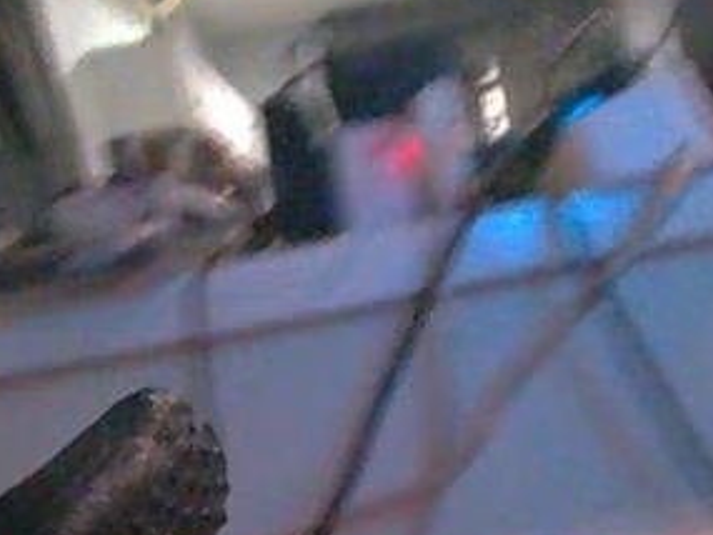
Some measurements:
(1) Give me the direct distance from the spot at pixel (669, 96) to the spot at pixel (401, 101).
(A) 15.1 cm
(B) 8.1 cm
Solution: (A)
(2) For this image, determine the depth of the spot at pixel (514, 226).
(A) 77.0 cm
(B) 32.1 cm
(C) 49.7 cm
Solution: (C)
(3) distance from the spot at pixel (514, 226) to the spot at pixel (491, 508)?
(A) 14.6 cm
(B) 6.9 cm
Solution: (A)
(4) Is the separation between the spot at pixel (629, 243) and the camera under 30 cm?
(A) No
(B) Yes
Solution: (A)
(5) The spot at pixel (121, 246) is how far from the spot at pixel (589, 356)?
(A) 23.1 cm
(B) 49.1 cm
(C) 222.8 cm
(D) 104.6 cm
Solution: (A)
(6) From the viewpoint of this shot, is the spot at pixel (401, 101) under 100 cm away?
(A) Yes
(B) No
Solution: (A)
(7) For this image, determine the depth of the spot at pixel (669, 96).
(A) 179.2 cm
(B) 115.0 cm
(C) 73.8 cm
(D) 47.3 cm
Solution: (D)
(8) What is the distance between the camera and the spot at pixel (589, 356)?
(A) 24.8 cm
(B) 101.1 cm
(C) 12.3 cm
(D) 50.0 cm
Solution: (D)
